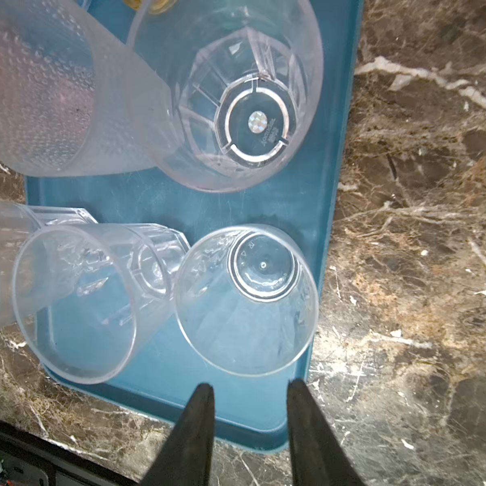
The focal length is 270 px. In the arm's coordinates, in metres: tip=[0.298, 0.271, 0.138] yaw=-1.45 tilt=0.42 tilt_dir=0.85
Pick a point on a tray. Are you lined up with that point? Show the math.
Tray: pixel (290, 203)
Where the gripper would land: (292, 287)
Gap right in the picture ≈ -0.004 m
Gap up in the picture ≈ 0.059 m
Picture right, in the arm's axes = (cos(yaw), sin(yaw)) = (cos(-1.45), sin(-1.45)) = (0.121, -0.993)
Picture up, in the arm's axes = (-sin(yaw), cos(yaw)) = (0.993, 0.121)
Move = gap right · picture right + gap up · picture up = -0.004 · (0.121, -0.993) + 0.059 · (0.993, 0.121) = (0.058, 0.011) m
Target = tip + move = (0.298, 0.271) + (0.058, 0.011) = (0.356, 0.282) m
Distance to move = √(0.058² + 0.011²) = 0.059 m
Lined up (within 0.02 m)? 0.059 ≥ 0.02, so no
